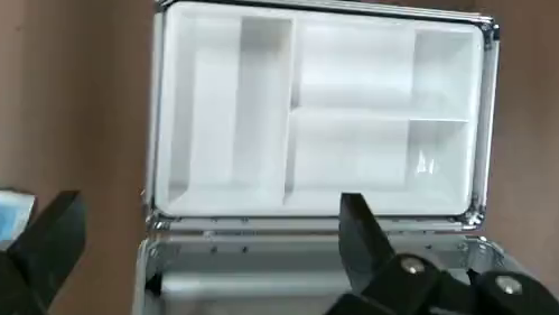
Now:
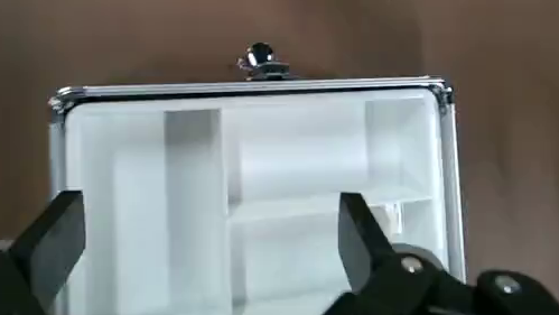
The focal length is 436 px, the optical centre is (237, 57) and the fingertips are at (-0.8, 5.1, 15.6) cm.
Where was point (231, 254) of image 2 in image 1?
[288, 146]
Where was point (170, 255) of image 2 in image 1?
[235, 139]
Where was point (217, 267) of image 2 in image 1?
[274, 155]
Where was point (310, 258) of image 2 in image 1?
[352, 161]
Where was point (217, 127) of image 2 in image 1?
[288, 36]
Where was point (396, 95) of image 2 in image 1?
[447, 27]
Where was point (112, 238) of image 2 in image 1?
[190, 119]
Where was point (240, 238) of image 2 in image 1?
[294, 134]
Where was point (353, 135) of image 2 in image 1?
[403, 58]
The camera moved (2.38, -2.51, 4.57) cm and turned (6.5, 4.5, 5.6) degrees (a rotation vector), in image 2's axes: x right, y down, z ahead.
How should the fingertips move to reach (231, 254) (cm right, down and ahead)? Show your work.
Match in image 1: (288, 146)
Lens distortion: small
Without the rotation = (288, 146) rotated by (-6.5, -4.5, -5.6) degrees = (266, 194)
Parallax in y = 194 - 254 = -60 px
Pixels from centre = 194 - 57 = 137 px
Depth = (focal length * move down - pixels from centre * move ahead) / parallax = (436 * (-2.51) - 137 * 4.57) / (-60) = (-1094.36 - 626.09) / (-60) = -1720.45 / (-60) = 28.7 cm
Right of the camera = (x - centre x) * depth / focal length = (231 - 237) * 28.7 / 436 = -0.4 cm
Down from the camera = (y - centre y) * depth / focal length = (254 - 57) * 28.7 / 436 = 13.0 cm
From the fingertips = (right, down, depth) - fingertips = (-0.4, 13.0, 28.7) - (-0.8, 5.1, 15.6) = (0.4, 7.9, 13.1) cm
If I closed now, would that point be between the fingertips? no
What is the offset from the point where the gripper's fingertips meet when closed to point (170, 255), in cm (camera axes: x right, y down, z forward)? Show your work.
Match in image 1: (235, 139)
Lens distortion: small
Without the rotation = (235, 139) rotated by (-6.5, -4.5, -5.6) degrees = (211, 193)
Parallax in y = 193 - 255 = -62 px
Pixels from centre = 193 - 57 = 136 px
Depth = (focal length * move down - pixels from centre * move ahead) / parallax = (436 * (-2.51) - 136 * 4.57) / (-62) = (-1094.36 - 621.52) / (-62) = -1715.88 / (-62) = 27.7 cm
Right of the camera = (x - centre x) * depth / focal length = (170 - 237) * 27.7 / 436 = -4.3 cm
Down from the camera = (y - centre y) * depth / focal length = (255 - 57) * 27.7 / 436 = 12.6 cm
From the fingertips = (right, down, depth) - fingertips = (-4.3, 12.6, 27.7) - (-0.8, 5.1, 15.6) = (-3.5, 7.5, 12.1) cm
If I closed now, would that point be between the fingertips? no
